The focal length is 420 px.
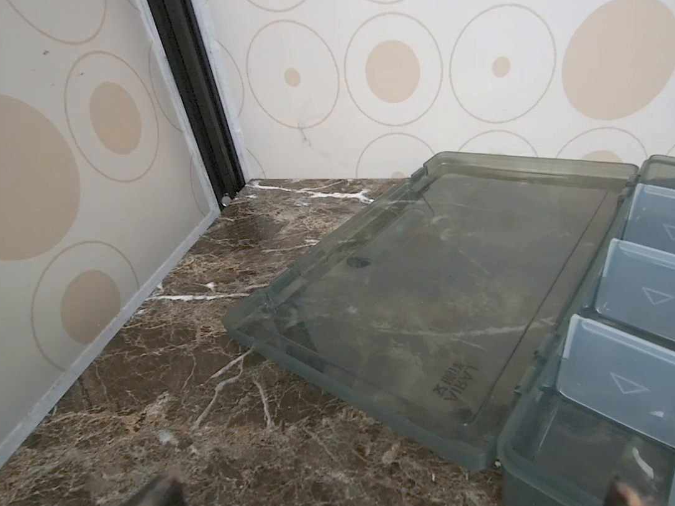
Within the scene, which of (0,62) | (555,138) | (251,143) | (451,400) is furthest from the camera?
(251,143)

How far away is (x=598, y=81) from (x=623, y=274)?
25.0 centimetres

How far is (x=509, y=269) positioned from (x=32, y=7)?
0.397m

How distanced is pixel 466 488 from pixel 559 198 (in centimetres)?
28.0

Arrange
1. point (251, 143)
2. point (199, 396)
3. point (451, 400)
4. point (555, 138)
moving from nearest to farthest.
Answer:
point (451, 400)
point (199, 396)
point (555, 138)
point (251, 143)

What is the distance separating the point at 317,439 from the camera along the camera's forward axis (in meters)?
0.230

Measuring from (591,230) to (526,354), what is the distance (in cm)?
14.9

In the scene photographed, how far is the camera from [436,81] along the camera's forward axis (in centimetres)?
43.5

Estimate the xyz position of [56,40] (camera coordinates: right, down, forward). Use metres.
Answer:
(-0.213, -0.154, 0.358)

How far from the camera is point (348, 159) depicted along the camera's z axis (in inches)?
20.01

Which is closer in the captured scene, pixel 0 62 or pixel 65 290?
pixel 0 62

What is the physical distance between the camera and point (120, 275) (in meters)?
0.418

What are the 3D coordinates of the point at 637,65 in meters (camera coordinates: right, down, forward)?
(0.294, -0.172, 0.374)

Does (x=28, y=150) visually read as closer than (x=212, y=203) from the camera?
Yes

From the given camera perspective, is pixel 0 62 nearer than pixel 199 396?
No

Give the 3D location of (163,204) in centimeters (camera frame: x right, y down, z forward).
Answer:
(-17.8, -4.8, 47.1)

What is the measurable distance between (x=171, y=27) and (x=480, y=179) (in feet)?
1.129

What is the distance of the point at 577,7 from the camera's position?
36.6 centimetres

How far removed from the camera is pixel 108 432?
0.260 meters

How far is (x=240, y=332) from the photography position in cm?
30.0

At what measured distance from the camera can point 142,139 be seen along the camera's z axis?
0.443m

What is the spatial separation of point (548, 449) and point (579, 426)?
22mm

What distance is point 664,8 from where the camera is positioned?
34.6cm
